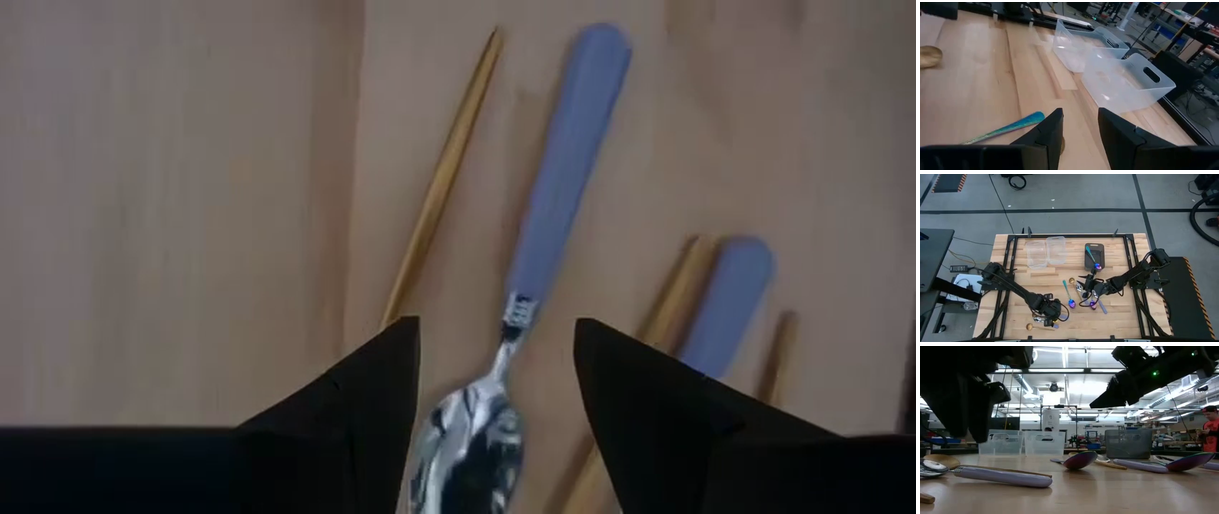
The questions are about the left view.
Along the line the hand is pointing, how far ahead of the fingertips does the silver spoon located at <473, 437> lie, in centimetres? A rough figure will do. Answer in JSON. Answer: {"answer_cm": 2}
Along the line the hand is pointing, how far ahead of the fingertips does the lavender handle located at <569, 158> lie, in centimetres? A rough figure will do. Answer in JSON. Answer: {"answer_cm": 4}
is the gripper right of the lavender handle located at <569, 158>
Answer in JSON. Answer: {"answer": false}
